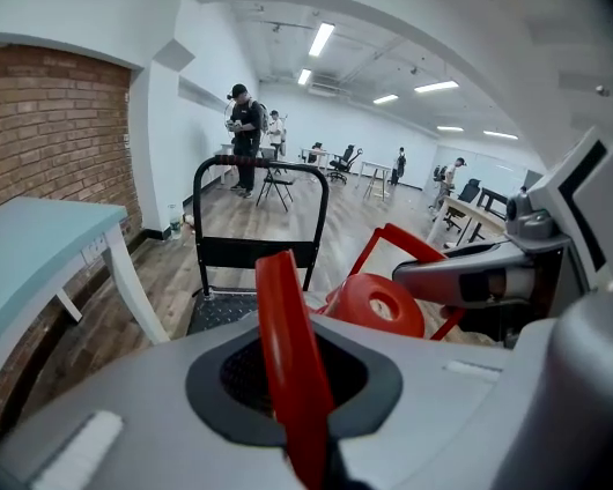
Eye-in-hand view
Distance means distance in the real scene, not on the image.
Question: How far would I have to move to get from point (411, 214) to point (356, 99) in a straight line?
Answer: 13.4 feet

Question: Depth of point (205, 98) from the viewer?
Answer: 5.5 feet

Question: distance camera point (246, 78)
Answer: 9.4 feet

Question: How far back from the lens is point (257, 216)?
Answer: 6.6 feet

Question: Tell me the distance between the camera and point (428, 118).
Answer: 15.3 feet

